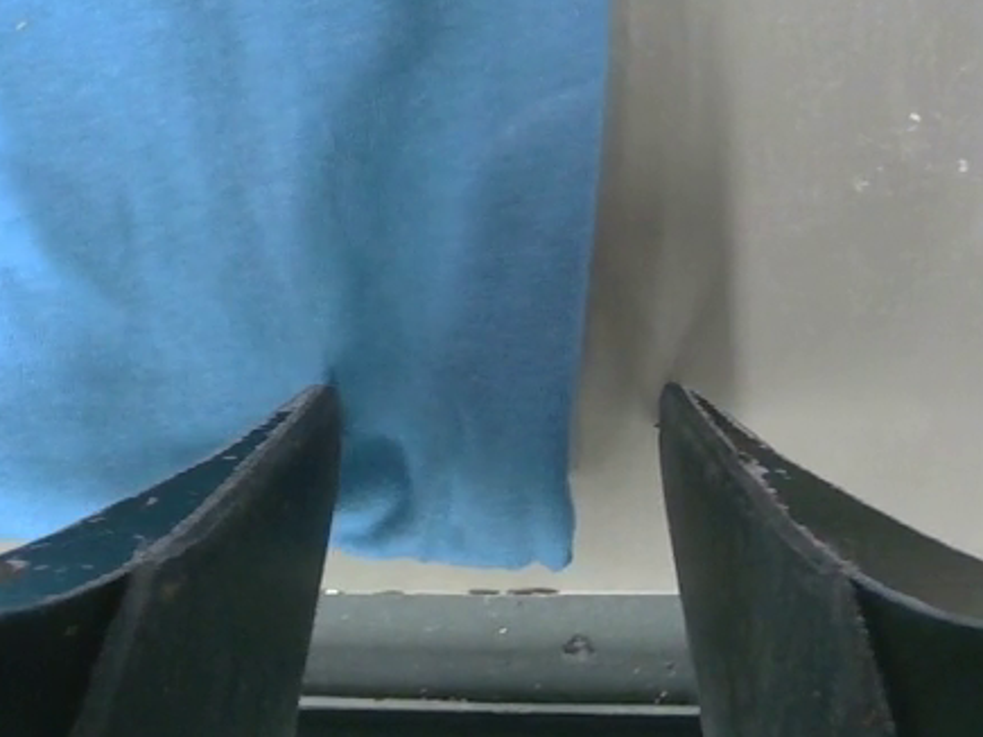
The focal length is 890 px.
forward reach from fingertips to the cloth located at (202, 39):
3.8 centimeters
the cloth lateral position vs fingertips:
4.6 centimeters to the left
